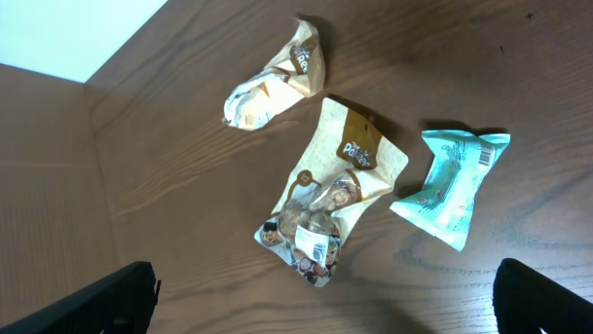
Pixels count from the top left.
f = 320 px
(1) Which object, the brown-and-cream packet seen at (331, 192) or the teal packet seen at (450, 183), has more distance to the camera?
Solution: brown-and-cream packet
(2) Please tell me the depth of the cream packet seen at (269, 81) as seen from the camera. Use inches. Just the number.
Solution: 16.6
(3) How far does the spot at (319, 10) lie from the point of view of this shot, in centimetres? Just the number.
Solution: 44.2
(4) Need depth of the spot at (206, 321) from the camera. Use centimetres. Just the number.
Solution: 54.4
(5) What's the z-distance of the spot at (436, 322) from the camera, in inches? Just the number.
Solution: 14.0
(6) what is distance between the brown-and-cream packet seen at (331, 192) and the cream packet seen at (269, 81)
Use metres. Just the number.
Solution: 0.168
